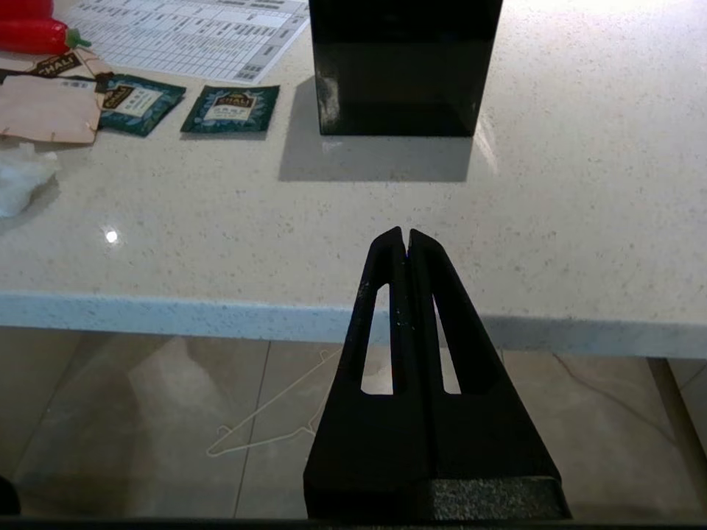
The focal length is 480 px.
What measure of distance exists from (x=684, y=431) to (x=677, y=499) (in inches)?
6.55

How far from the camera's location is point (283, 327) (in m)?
0.29

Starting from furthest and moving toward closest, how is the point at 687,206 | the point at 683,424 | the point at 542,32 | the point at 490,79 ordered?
the point at 683,424
the point at 542,32
the point at 490,79
the point at 687,206

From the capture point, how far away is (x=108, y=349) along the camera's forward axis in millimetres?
1299

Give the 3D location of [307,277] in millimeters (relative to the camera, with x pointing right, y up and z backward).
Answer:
(-28, -8, -296)

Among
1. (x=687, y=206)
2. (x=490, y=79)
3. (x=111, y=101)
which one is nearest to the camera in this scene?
(x=687, y=206)

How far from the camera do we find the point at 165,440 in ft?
3.75

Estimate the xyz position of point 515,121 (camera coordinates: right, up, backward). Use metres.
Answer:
(0.144, 0.128, -0.421)

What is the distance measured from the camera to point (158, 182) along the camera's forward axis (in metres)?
0.36

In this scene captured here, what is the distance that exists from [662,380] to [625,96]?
1.02m

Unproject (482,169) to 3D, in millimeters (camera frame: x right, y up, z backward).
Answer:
(102, 75, -375)

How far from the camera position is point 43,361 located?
114.2 centimetres

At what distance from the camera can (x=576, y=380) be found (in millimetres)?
1194

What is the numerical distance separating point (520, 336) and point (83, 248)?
284 mm

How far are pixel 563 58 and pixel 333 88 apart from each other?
0.28 m

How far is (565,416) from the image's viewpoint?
1.14m

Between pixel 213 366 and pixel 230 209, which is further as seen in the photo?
pixel 213 366

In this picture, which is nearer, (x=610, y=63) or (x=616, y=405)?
(x=610, y=63)

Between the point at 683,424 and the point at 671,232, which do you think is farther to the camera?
the point at 683,424

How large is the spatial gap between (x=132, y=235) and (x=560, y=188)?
1.017 feet

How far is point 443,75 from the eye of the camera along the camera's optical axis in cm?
36.2

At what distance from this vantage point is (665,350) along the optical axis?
293 mm

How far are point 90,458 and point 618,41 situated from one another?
1.30 m
